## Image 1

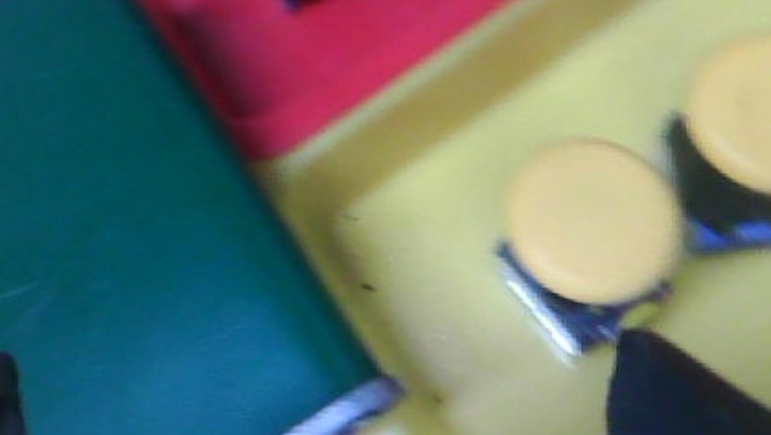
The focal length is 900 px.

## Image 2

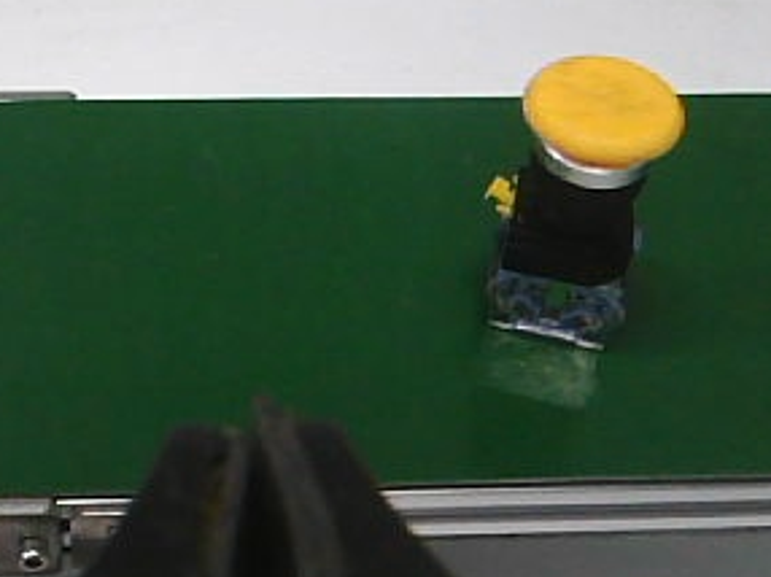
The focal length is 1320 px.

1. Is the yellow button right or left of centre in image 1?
right
